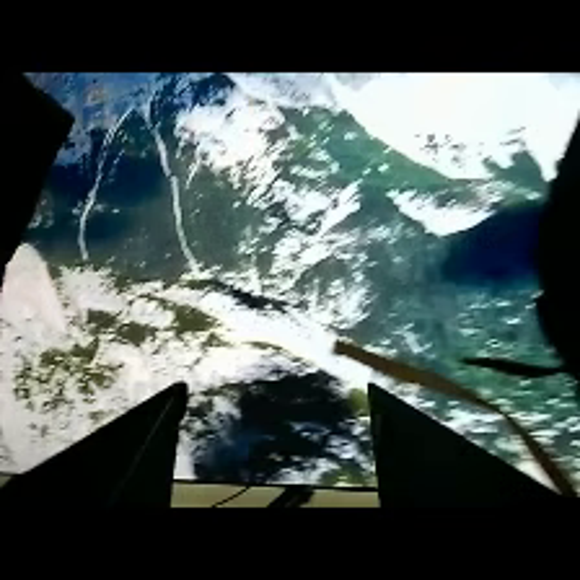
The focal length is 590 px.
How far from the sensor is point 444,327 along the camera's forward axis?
1.182ft

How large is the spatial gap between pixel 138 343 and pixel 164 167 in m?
0.127

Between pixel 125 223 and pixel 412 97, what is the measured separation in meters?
0.212

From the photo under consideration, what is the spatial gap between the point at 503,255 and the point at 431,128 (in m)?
0.090

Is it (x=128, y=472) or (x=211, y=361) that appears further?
(x=211, y=361)

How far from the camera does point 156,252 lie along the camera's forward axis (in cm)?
42.2

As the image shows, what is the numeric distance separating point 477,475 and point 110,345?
35.6 centimetres

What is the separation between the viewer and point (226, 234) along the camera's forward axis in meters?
0.406

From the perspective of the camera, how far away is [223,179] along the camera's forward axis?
40.7 cm

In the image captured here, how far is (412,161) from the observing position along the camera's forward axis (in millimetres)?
370

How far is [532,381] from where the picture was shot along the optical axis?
0.345 m

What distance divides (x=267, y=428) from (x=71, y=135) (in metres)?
0.259

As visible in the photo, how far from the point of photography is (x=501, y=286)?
1.152ft

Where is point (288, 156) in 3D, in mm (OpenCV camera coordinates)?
(24, -109, 393)

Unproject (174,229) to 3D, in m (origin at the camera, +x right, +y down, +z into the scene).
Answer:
(-0.054, -0.065, 0.417)

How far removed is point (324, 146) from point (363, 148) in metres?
0.025

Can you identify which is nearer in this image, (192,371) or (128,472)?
(128,472)

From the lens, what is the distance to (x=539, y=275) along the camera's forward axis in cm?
34.5

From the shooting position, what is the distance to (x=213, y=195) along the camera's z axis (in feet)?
1.341

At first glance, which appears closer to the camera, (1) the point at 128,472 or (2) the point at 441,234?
(1) the point at 128,472

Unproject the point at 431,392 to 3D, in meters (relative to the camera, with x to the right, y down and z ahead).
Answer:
(0.110, 0.043, 0.364)
